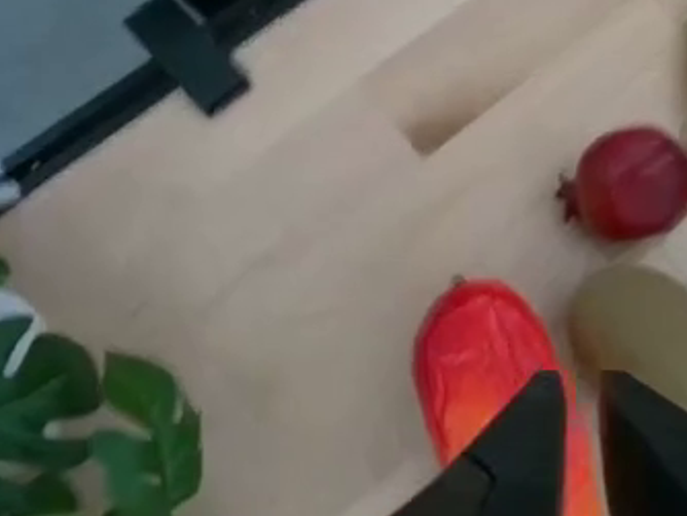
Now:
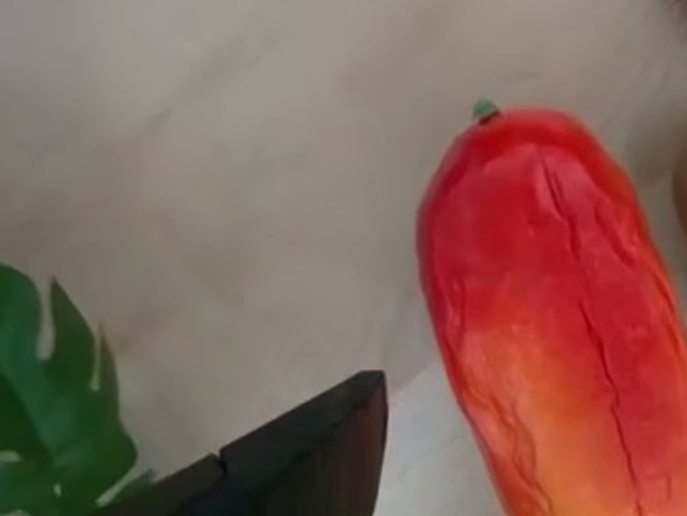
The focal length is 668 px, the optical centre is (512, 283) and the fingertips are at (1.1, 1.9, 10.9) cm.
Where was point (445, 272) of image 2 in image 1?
[434, 370]
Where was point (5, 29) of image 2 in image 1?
[129, 232]
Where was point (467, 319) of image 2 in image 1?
[447, 398]
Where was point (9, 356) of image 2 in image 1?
[158, 420]
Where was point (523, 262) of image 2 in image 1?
[481, 363]
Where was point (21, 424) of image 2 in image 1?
[160, 462]
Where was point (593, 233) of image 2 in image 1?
[522, 348]
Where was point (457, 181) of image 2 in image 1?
[443, 317]
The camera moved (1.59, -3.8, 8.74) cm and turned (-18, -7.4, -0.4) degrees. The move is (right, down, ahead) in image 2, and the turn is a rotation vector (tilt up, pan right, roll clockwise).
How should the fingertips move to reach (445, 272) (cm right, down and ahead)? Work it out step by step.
Match in image 1: (434, 370)
Lens distortion: small
Without the rotation = (434, 370) rotated by (18, 7.4, 0.4) degrees = (521, 158)
Parallax in y = 158 - 272 = -114 px
Pixels from centre = 158 - 283 = -125 px
Depth = (focal length * move down - pixels from centre * move ahead) / parallax = (668 * (-3.8) - (-125) * 8.74) / (-114) = (-2538.4 - (-1092.5)) / (-114) = -1445.9 / (-114) = 12.7 cm
Right of the camera = (x - centre x) * depth / focal length = (445 - 512) * 12.7 / 668 = -1.3 cm
Down from the camera = (y - centre y) * depth / focal length = (272 - 283) * 12.7 / 668 = -0.2 cm
Offset = (right, down, depth) - fingertips = (-1.3, -0.2, 12.7) - (1.1, 1.9, 10.9) = (-2.4, -2.1, 1.8) cm
Between the fingers? no
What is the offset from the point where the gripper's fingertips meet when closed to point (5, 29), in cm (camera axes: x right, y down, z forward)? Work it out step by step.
Match in image 1: (129, 232)
Lens distortion: small
Without the rotation = (129, 232) rotated by (18, 7.4, 0.4) degrees = (214, 16)
Parallax in x = 214 - 5 = 209 px
Pixels from centre = 214 - 512 = -298 px
Depth = (focal length * move right - pixels from centre * move ahead) / parallax = (668 * 1.59 - (-298) * 8.74) / 209 = (1062.12 - (-2604.52)) / 209 = 3666.64 / 209 = 17.5 cm
Right of the camera ≈ -13.5 cm
Down from the camera ≈ -6.7 cm
Offset = (right, down, depth) - fingertips = (-13.5, -6.7, 17.5) - (1.1, 1.9, 10.9) = (-14.6, -8.6, 6.6) cm
Between the fingers? no
